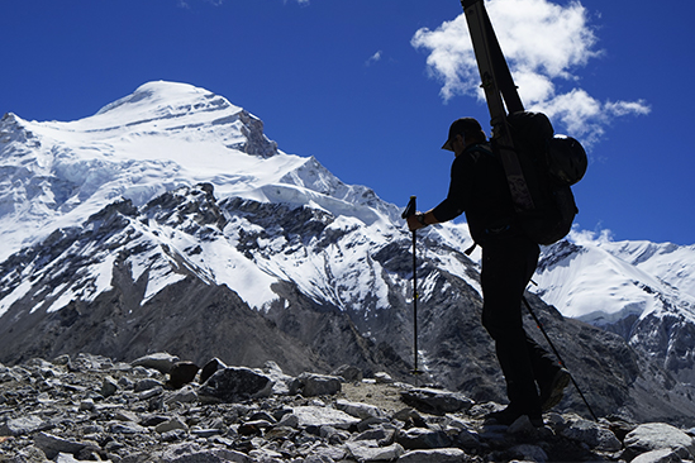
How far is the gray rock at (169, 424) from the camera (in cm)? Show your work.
Edges: (154, 429), (186, 424)
Actual size ≈ 32.7 cm
Apparent size = √((186 - 154)² + (429 - 424)²) = 32 px
Focal length ≈ 800 px
Depth = focal length · actual size / apparent size = 800 · 32.7 / 32 = 817.5 cm
